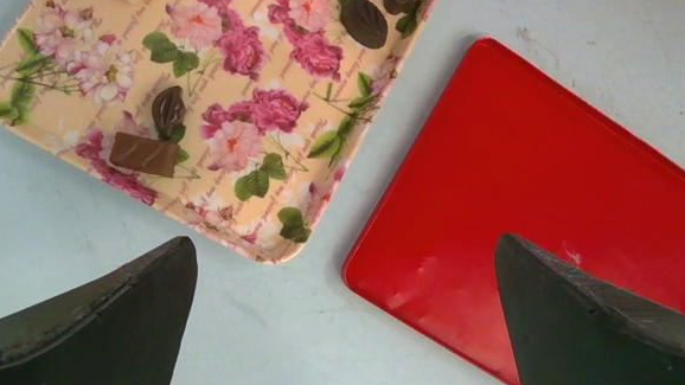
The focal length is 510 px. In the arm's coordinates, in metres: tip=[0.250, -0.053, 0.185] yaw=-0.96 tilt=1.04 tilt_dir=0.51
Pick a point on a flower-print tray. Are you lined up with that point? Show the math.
Flower-print tray: pixel (231, 33)
Going straight down, the gripper lands at: (302, 253)
Error right in the image ≈ -0.048 m
Error up in the image ≈ 0.142 m
Image right, in the arm's axes = (cos(yaw), sin(yaw)) = (cos(-0.96), sin(-0.96)) = (0.574, -0.819)
Image up, in the arm's axes = (-sin(yaw), cos(yaw)) = (0.819, 0.574)
Move = error right × image right + error up × image up = -0.048 × (0.574, -0.819) + 0.142 × (0.819, 0.574) = (0.089, 0.121) m
New position = tip + move = (0.250, -0.053) + (0.089, 0.121) = (0.339, 0.068) m
Distance to move = √(0.089² + 0.121²) = 0.150 m
Lined up (within 0.02 m)? 0.150 ≥ 0.02, so no
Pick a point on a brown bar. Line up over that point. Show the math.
Brown bar: pixel (147, 155)
Going straight down, the gripper lands at: (302, 253)
Error right in the image ≈ -0.094 m
Error up in the image ≈ 0.059 m
Image right, in the arm's axes = (cos(yaw), sin(yaw)) = (cos(-0.96), sin(-0.96)) = (0.574, -0.819)
Image up, in the arm's axes = (-sin(yaw), cos(yaw)) = (0.819, 0.574)
Move = error right × image right + error up × image up = -0.094 × (0.574, -0.819) + 0.059 × (0.819, 0.574) = (-0.006, 0.111) m
New position = tip + move = (0.250, -0.053) + (-0.006, 0.111) = (0.244, 0.058) m
Distance to move = √((-0.006)² + 0.111²) = 0.111 m
Lined up before moving (within 0.02 m)? 0.111 ≥ 0.02, so no
